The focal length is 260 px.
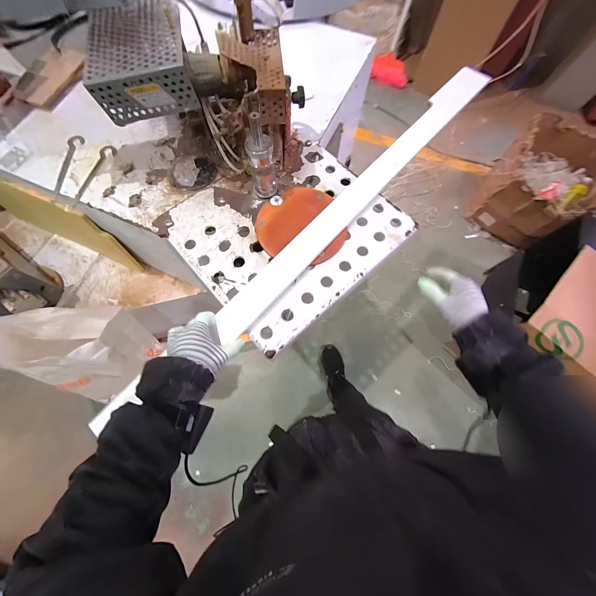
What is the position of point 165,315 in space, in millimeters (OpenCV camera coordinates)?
(-478, 63, 943)

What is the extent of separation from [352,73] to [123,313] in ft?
3.095

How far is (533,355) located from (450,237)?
1483 millimetres

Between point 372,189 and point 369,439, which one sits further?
point 372,189

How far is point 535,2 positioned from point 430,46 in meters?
0.549

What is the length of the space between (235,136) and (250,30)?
0.178m

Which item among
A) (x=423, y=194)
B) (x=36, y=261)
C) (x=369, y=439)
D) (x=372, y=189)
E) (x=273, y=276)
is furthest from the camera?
(x=423, y=194)

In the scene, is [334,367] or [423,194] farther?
[423,194]

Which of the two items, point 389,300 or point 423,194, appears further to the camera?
point 423,194

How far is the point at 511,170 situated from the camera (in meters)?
1.340

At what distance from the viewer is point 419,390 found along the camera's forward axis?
1.258 metres

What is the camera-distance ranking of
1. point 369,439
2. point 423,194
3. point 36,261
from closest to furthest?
point 369,439, point 36,261, point 423,194

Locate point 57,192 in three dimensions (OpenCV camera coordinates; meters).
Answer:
(-0.577, -0.252, 0.628)

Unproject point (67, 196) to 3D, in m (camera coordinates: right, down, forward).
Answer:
(-0.547, -0.242, 0.621)

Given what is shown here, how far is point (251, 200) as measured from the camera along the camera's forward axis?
605 millimetres

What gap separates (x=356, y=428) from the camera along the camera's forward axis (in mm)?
473

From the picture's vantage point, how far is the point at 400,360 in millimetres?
1345

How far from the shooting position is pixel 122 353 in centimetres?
72.5

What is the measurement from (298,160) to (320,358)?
3.097 ft

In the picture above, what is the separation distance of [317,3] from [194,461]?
1.894 meters

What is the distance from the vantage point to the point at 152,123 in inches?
27.22

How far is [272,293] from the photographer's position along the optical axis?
52.2 centimetres

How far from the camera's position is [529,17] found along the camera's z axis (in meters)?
1.395
